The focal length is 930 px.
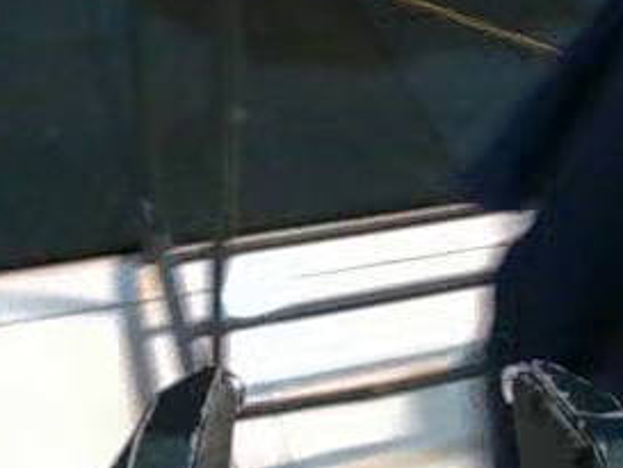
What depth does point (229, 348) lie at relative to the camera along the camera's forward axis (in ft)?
3.29

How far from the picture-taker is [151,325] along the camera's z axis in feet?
3.39

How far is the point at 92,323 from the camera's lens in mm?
1032

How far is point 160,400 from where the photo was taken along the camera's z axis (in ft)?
0.31

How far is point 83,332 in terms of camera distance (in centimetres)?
102.2
